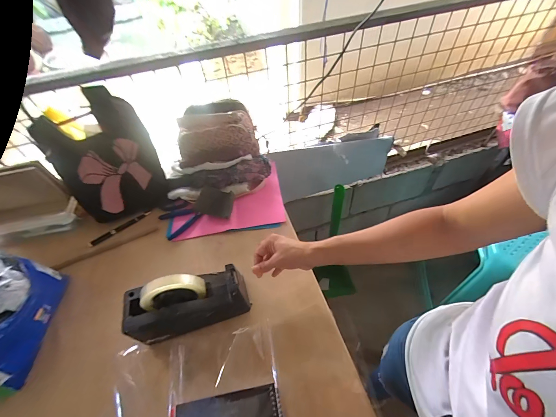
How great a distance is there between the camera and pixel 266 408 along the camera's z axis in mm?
379

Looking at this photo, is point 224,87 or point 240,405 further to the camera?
point 224,87

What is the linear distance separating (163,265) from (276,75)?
591 millimetres

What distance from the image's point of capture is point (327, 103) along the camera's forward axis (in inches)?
34.67

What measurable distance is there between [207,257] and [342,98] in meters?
0.680

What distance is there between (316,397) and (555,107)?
46.6cm

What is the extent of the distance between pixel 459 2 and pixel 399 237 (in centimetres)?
85.8

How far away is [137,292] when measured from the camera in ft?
1.510

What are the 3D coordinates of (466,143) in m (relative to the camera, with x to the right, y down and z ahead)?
(0.972, -0.334, 1.358)

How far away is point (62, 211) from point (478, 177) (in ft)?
6.013

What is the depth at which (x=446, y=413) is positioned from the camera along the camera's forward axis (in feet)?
1.000

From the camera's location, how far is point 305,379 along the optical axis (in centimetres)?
43.9

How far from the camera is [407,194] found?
139.2 cm

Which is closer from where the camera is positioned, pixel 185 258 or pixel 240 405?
pixel 240 405

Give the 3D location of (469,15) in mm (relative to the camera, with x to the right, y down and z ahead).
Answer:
(618, -624, 850)

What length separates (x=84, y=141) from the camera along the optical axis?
65.4 cm

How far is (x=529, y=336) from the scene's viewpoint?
169 millimetres

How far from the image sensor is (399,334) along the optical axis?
0.504 meters

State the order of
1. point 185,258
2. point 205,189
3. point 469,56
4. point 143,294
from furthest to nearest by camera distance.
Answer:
point 469,56 > point 205,189 > point 185,258 > point 143,294

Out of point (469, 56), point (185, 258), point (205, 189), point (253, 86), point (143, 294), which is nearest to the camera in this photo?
point (143, 294)

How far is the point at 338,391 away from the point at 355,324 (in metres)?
0.983

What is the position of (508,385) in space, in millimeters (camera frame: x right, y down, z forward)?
(156, 120, 178)

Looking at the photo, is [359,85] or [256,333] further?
[359,85]
